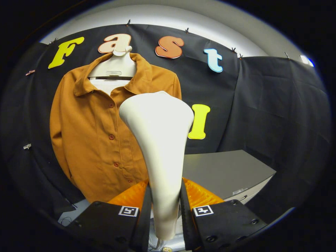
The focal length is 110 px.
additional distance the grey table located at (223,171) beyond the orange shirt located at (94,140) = 12.3 centimetres
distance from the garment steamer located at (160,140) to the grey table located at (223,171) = 41.7 centimetres
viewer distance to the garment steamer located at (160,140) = 11.0 centimetres
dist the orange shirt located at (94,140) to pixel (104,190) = 20.6 centimetres
